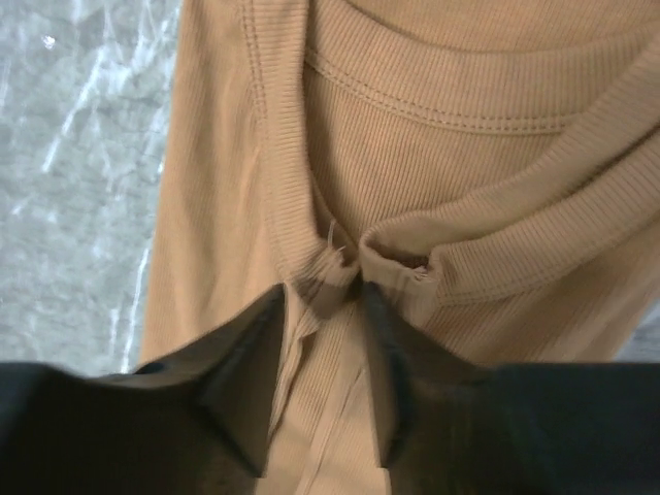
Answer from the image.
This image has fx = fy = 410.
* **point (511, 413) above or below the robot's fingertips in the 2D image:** below
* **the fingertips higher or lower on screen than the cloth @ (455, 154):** lower
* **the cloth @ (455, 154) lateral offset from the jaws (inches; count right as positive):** 1.7
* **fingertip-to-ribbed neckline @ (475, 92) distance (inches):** 3.4
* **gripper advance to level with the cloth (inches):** 1.1
